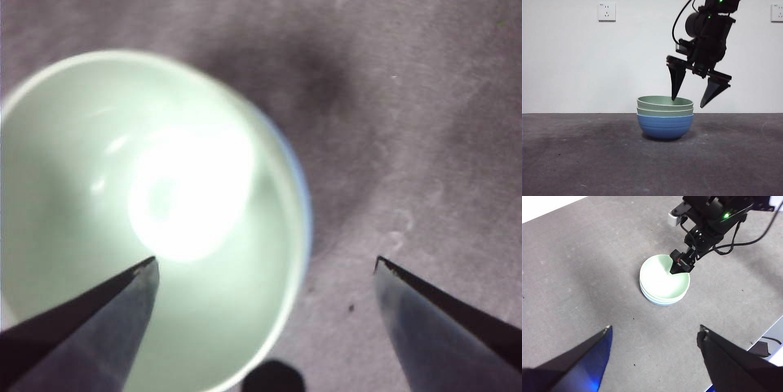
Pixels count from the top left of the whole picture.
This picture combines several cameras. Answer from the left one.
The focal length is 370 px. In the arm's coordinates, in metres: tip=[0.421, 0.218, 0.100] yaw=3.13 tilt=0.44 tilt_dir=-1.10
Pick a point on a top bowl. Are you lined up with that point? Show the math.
Top bowl: at (148, 212)
Spot straight below the gripper: (281, 254)
Error right in the picture ≈ -0.086 m
Error up in the picture ≈ 0.015 m
Picture right, in the arm's axes = (cos(yaw), sin(yaw)) = (cos(3.13), sin(3.13)) = (-1.000, 0.012)
Picture up, in the arm's axes = (-sin(yaw), cos(yaw)) = (-0.012, -1.000)
Move = error right * picture right + error up * picture up = -0.086 * (-1.000, 0.012) + 0.015 * (-0.012, -1.000) = (0.086, -0.016) m
New position = tip + move = (0.421, 0.218) + (0.086, -0.016) = (0.507, 0.202) m
Distance to move = sqrt(0.086^2 + (-0.016)^2) = 0.087 m
Lined up (within 0.02 m)? 0.087 >= 0.02, so no
